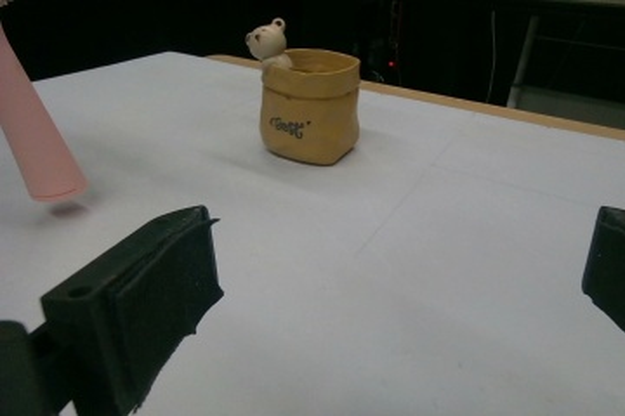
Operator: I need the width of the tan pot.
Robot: About 7.5 cm
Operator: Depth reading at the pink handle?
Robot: About 23.2 cm
